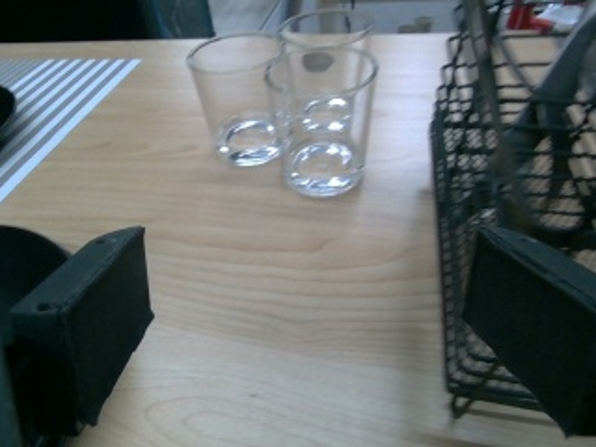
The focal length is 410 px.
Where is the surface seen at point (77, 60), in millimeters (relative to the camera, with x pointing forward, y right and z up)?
(527, -299, 221)

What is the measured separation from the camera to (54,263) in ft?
0.748

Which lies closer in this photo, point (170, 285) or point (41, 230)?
point (170, 285)

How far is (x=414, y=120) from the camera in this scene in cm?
36.3

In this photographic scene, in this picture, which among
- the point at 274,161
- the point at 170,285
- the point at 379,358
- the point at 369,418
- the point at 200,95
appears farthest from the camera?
the point at 274,161

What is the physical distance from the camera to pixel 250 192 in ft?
1.022

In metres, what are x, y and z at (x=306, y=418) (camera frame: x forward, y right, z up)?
(0.194, 0.004, -0.093)

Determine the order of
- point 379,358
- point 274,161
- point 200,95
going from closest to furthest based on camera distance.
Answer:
1. point 379,358
2. point 200,95
3. point 274,161

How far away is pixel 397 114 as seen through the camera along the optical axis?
37.2cm

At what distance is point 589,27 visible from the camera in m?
0.207

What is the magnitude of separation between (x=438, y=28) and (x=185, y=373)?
2265 millimetres

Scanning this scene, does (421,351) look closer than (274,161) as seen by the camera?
Yes

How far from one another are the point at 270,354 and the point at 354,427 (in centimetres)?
5.5

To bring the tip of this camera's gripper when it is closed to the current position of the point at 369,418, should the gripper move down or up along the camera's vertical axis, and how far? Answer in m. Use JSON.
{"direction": "down", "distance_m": 0.085}

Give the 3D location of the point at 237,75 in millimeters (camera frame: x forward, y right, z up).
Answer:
(271, -41, 100)

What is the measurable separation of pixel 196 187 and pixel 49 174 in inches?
5.70

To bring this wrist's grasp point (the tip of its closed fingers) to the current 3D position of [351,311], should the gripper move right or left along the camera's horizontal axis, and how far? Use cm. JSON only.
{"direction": "right", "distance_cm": 2.8}

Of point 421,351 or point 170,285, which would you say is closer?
point 421,351

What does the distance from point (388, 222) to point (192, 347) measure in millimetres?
150

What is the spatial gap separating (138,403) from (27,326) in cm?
16.8

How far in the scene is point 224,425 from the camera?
194 millimetres

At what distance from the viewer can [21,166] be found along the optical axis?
0.361 meters

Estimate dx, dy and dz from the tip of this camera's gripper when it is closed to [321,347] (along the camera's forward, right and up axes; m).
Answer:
(0.107, 0.011, -0.060)

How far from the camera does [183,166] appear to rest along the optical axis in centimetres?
34.1

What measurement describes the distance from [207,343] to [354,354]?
0.081 meters

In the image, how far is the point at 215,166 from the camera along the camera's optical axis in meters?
0.338

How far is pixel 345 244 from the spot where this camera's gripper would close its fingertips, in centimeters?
15.8
